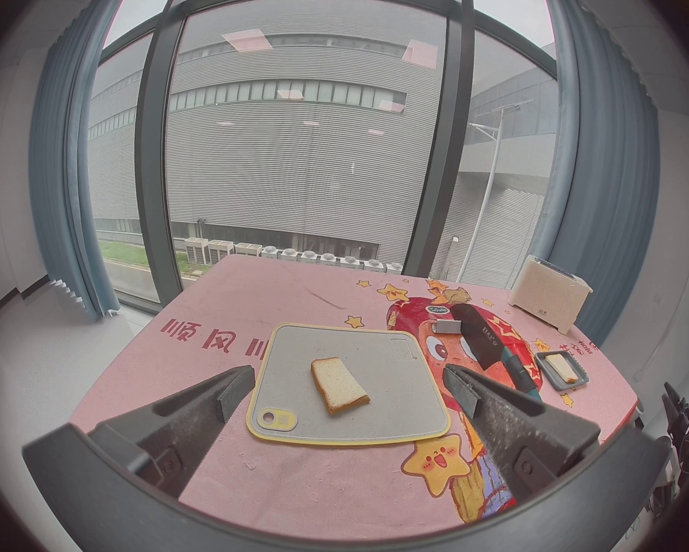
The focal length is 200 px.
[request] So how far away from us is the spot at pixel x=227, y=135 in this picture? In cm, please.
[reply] around 74.0 cm
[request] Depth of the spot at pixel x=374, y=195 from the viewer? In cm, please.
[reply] around 86.8 cm
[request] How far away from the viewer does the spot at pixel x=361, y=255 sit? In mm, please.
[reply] around 1006 mm
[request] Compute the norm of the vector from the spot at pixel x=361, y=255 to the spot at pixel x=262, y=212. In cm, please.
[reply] around 52.8 cm
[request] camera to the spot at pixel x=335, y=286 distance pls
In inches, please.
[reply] around 20.1 in
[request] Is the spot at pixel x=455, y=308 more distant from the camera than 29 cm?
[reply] yes
